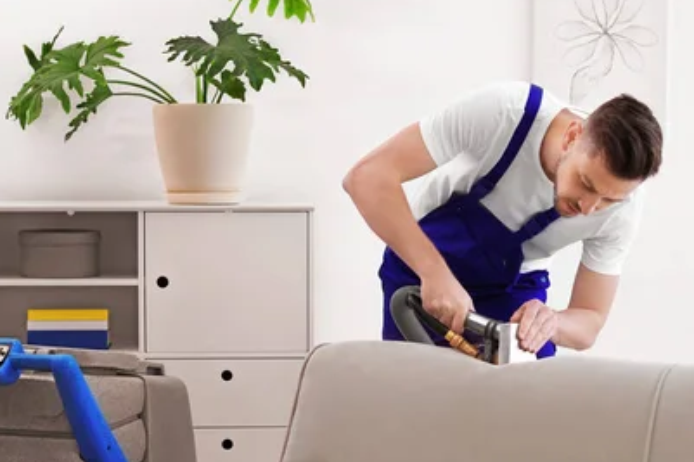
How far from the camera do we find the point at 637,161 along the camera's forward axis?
2.45 metres

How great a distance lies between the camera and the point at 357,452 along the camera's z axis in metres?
2.51

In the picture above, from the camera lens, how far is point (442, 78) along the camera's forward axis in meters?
4.22

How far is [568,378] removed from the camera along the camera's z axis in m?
2.41

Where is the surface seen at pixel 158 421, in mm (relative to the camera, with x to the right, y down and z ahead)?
(-403, 407, 2797)

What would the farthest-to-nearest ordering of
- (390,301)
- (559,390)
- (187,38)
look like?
(187,38) > (390,301) > (559,390)

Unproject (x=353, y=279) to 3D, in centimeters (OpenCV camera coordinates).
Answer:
(2, 16, 424)

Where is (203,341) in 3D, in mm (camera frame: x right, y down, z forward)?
(-415, 320, 3777)

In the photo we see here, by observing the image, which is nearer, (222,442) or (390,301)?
(390,301)

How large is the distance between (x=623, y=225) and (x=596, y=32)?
4.85ft

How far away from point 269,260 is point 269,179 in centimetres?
49

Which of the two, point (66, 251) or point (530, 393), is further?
point (66, 251)

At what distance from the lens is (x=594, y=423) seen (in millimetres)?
2336

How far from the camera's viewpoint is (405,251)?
2.74 meters

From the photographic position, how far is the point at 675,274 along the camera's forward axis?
427 centimetres

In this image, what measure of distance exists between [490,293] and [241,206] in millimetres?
1042

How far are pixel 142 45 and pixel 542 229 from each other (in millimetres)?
1798

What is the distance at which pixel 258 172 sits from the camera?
420cm

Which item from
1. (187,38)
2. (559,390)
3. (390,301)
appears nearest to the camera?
(559,390)

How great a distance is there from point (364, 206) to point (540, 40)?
5.41 feet

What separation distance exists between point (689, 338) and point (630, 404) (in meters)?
2.05

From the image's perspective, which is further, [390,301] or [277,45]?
[277,45]

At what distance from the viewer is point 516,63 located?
4.23 metres
